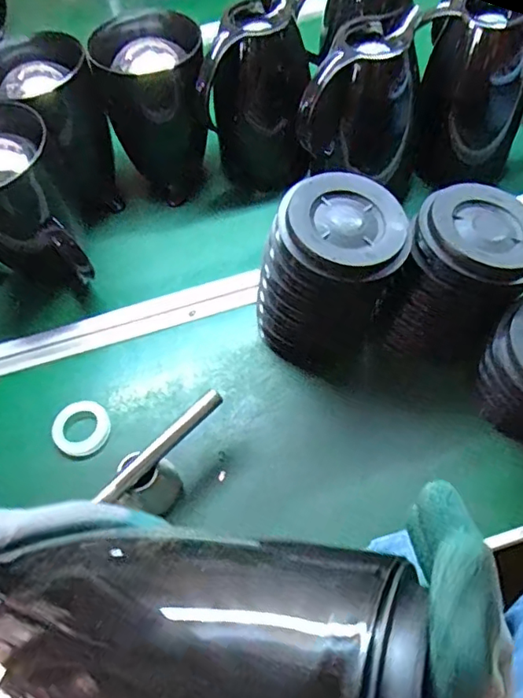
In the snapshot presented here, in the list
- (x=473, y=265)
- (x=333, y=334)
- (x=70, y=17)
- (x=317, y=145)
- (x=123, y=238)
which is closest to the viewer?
(x=473, y=265)

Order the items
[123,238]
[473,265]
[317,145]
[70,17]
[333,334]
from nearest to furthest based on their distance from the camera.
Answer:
[473,265] < [333,334] < [317,145] < [123,238] < [70,17]

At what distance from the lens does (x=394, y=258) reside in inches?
19.64

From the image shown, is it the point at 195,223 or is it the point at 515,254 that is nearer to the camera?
the point at 515,254

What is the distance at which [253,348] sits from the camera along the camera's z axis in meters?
0.628

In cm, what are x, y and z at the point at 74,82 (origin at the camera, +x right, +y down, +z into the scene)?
(-21.3, -30.3, 63.6)

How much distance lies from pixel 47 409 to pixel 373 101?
49.3 centimetres

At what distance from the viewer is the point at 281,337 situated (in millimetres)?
611

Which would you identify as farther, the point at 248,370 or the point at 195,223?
the point at 195,223

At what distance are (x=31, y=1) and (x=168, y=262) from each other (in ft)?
2.203

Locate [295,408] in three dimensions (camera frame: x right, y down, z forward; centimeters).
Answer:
(3.6, 6.3, 59.3)

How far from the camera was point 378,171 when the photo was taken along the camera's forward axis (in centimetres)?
68.8

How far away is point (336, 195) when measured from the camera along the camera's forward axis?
0.525 meters

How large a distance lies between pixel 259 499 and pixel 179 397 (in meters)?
0.144

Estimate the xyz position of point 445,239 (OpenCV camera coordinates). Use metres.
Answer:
(0.167, -0.099, 0.507)

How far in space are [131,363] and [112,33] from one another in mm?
388

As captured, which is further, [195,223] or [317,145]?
[195,223]

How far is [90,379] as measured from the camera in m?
0.622

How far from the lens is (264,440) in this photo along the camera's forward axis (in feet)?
1.887

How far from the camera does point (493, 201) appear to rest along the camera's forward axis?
0.538m

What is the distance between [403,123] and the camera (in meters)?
0.647

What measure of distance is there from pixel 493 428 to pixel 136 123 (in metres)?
0.559

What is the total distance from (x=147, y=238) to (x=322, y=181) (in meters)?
0.311
